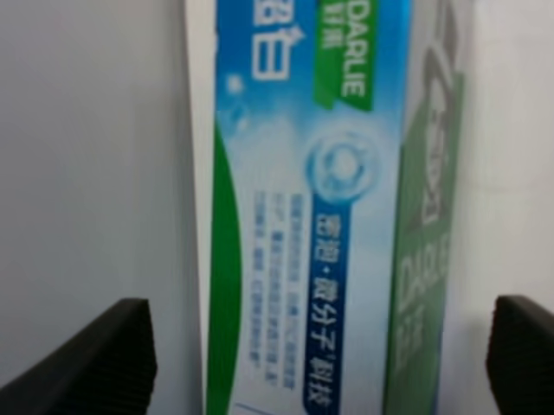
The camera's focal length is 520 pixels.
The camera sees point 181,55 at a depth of 18.3 centimetres.
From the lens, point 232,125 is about 10.8 centimetres away.
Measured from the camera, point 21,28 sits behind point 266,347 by 2.8 centimetres.
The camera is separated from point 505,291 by 13.5 centimetres.
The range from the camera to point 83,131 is 15.5 centimetres.
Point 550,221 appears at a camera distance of 12.7 centimetres.
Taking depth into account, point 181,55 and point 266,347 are 11.4 centimetres apart.
